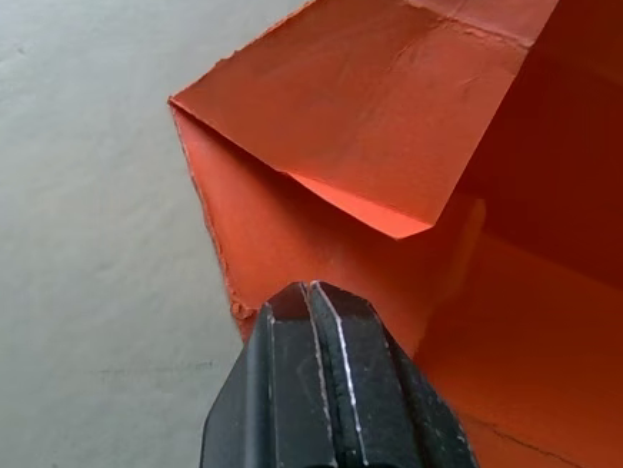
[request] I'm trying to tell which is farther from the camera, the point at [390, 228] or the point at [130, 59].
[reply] the point at [130, 59]
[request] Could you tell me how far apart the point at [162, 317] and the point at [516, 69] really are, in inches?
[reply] 3.3 inches
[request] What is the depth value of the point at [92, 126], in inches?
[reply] 5.0 inches
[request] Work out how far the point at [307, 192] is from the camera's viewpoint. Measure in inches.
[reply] 4.7 inches
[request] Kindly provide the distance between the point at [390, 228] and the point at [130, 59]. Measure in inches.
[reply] 3.1 inches
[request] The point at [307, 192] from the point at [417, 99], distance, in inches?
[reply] 1.2 inches
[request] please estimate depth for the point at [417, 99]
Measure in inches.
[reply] 4.8 inches
